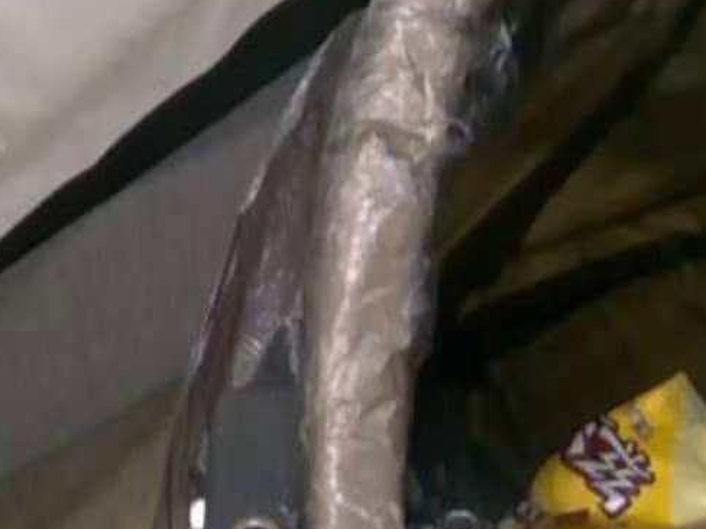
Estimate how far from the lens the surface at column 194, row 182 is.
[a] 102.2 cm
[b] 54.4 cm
[b] 54.4 cm
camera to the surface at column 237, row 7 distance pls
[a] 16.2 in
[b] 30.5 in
[a] 16.2 in
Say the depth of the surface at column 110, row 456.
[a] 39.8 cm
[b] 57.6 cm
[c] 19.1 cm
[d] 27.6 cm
[b] 57.6 cm
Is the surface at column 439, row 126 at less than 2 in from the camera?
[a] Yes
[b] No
[b] No
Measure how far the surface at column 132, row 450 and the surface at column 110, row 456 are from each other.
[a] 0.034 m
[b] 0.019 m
[b] 0.019 m
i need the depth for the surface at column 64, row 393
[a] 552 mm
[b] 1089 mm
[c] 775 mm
[a] 552 mm
